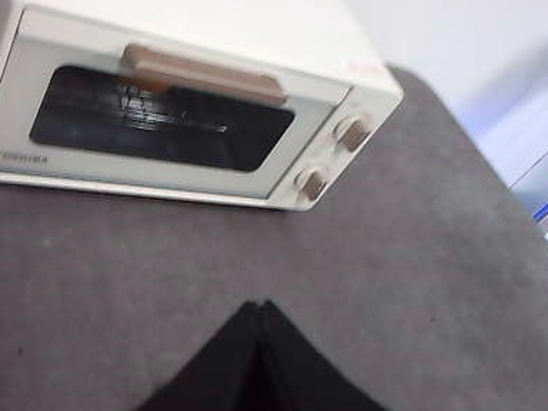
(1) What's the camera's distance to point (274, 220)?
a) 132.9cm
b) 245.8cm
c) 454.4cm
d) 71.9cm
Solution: d
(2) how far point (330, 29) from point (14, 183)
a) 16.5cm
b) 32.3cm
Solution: b
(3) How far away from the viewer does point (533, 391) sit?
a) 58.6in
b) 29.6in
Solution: b
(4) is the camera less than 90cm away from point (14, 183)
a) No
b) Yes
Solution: b
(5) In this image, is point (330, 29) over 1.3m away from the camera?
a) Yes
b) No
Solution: b
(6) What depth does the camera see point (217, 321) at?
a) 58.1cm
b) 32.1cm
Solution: a
